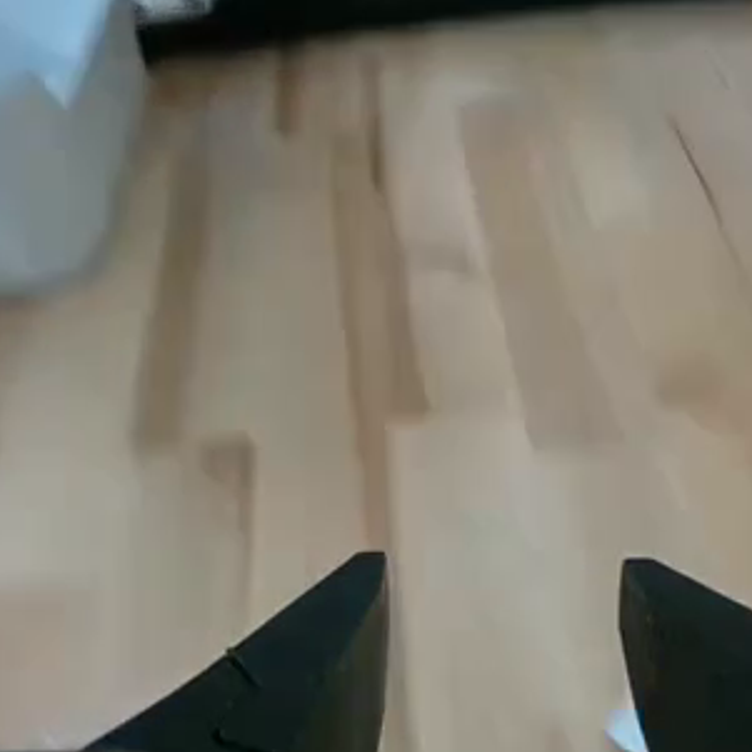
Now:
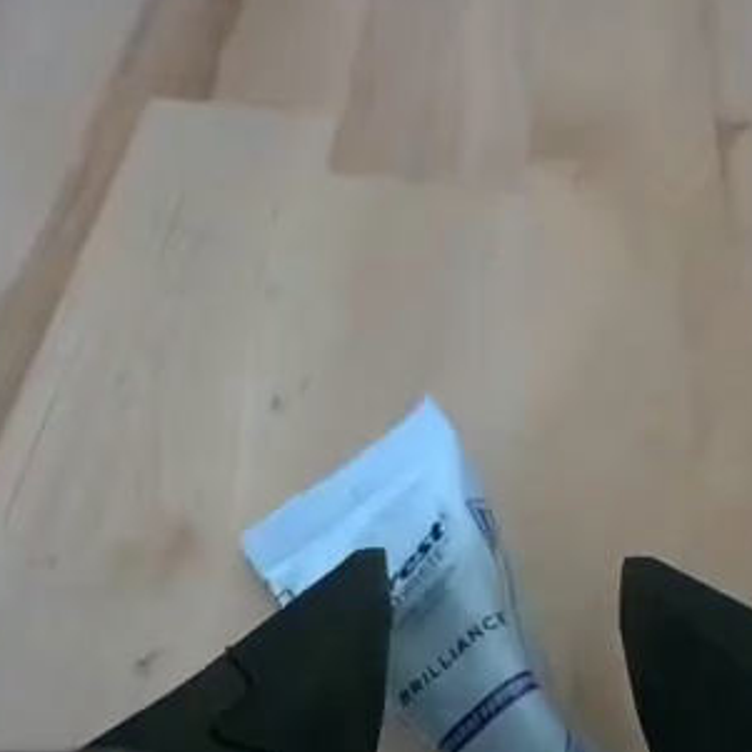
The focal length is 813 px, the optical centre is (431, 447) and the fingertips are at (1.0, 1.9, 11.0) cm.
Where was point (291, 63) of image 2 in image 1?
[470, 373]
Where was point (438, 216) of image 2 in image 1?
[618, 469]
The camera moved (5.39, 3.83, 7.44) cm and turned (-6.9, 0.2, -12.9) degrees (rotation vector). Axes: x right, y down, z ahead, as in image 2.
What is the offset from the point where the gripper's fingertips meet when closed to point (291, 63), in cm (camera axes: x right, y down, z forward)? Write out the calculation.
Match in image 1: (470, 373)
Lens distortion: small
Without the rotation = (470, 373) rotated by (6.9, -0.2, 12.9) degrees = (495, 284)
Shift in y = 284 − 63 = 221 px
Pixels from centre = 284 − 447 = -163 px
Depth = (focal length × move down − pixels from centre × move ahead) / shift = (813 × 3.83 − (-163) × 7.44) / 221 = (3113.79 − (-1212.72)) / 221 = 4326.51 / 221 = 19.6 cm
Right of the camera = (x − centre x) × depth / focal length = (291 − 431) × 19.6 / 813 = -3.4 cm
Down from the camera = (y − centre y) × depth / focal length = (63 − 447) × 19.6 / 813 = -9.3 cm
From the fingertips = (right, down, depth) − fingertips = (-3.4, -9.3, 19.6) − (1.0, 1.9, 11.0) = (-4.4, -11.2, 8.6) cm
Between the fingers? no
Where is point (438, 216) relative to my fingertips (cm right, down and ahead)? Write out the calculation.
Match in image 1: (618, 469)
Lens distortion: small
Without the rotation = (618, 469) rotated by (6.9, -0.2, 12.9) degrees = (617, 413)
Shift in y = 413 − 216 = 197 px
Pixels from centre = 413 − 447 = -34 px
Depth = (focal length × move down − pixels from centre × move ahead) / shift = (813 × 3.83 − (-34) × 7.44) / 197 = (3113.79 − (-252.96)) / 197 = 3366.75 / 197 = 17.1 cm
Right of the camera = (x − centre x) × depth / focal length = (438 − 431) × 17.1 / 813 = 0.1 cm
Down from the camera = (y − centre y) × depth / focal length = (216 − 447) × 17.1 / 813 = -4.9 cm
From the fingertips = (right, down, depth) − fingertips = (0.1, -4.9, 17.1) − (1.0, 1.9, 11.0) = (-0.9, -6.8, 6.1) cm
Between the fingers? no
